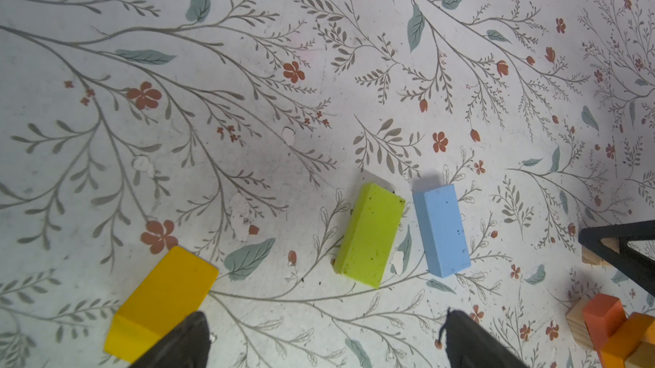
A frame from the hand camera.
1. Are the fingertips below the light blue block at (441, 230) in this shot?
yes
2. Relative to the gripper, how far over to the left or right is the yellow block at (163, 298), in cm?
left: 8.1 centimetres
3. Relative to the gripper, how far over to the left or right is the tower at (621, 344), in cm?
right: 23.5 centimetres
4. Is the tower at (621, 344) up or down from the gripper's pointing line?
down
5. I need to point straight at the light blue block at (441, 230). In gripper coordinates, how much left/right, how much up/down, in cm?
right: 8.4 centimetres; down: 2.6 centimetres
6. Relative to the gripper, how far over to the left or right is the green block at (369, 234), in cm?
right: 2.7 centimetres
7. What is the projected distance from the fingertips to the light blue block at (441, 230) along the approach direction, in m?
0.089 metres
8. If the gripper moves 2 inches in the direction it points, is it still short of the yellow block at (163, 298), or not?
no
